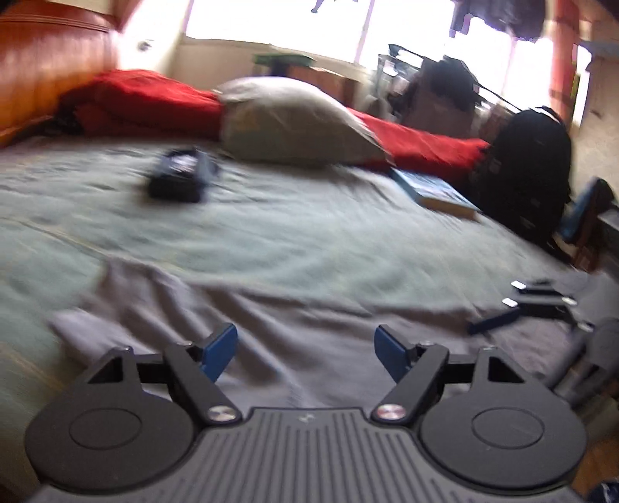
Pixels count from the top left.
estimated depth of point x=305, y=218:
396 mm
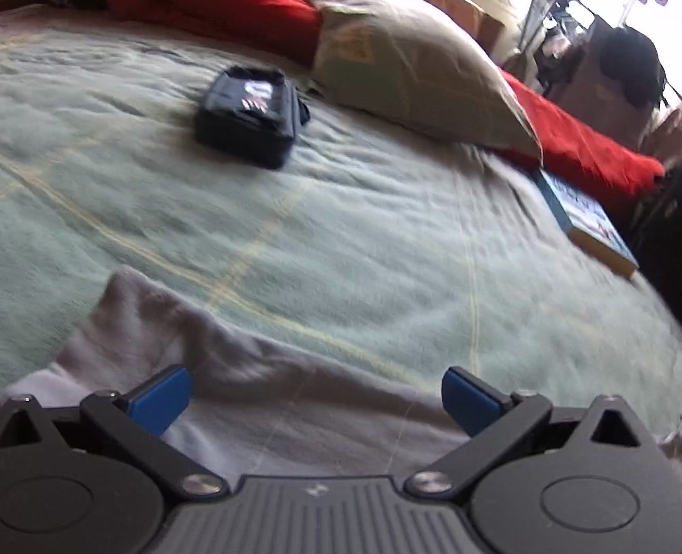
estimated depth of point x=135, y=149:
252 mm
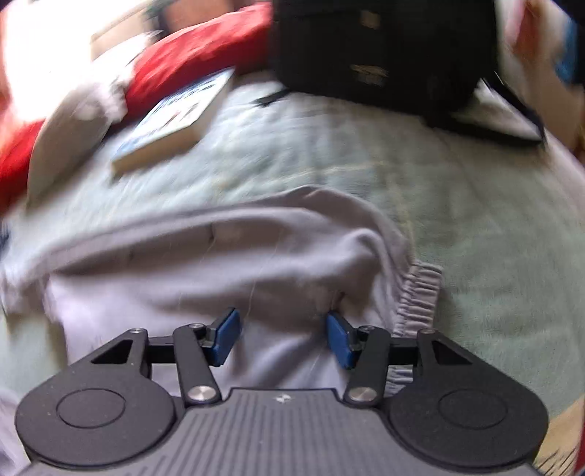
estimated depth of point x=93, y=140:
459 mm
